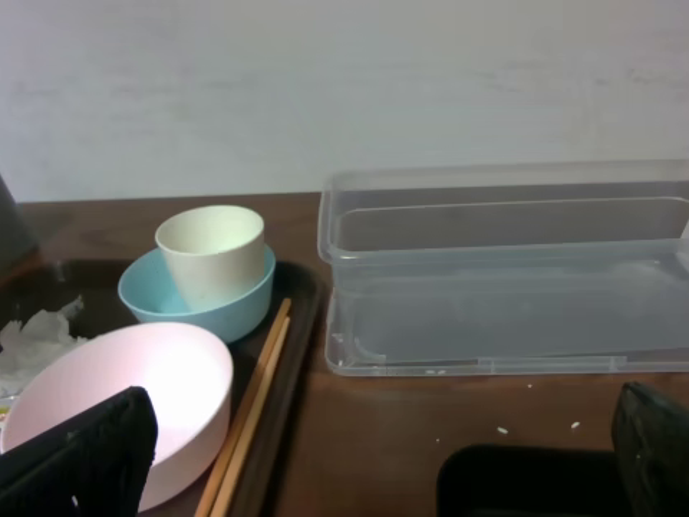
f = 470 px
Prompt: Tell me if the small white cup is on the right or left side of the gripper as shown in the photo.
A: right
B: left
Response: B

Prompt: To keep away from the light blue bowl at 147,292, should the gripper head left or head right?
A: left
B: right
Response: B

